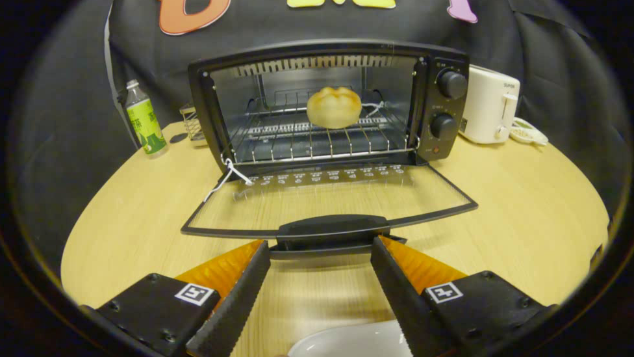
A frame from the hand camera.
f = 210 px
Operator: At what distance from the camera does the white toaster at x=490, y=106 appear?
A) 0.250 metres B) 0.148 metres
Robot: A
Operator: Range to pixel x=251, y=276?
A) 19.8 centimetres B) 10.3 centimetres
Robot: B
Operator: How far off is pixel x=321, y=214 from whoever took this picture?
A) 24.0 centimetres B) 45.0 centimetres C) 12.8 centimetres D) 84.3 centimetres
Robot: A
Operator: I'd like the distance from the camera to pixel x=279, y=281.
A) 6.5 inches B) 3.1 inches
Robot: A
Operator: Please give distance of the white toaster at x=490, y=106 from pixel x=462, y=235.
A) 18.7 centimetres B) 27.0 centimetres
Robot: B
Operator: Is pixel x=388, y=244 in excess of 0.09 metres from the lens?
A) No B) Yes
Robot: B
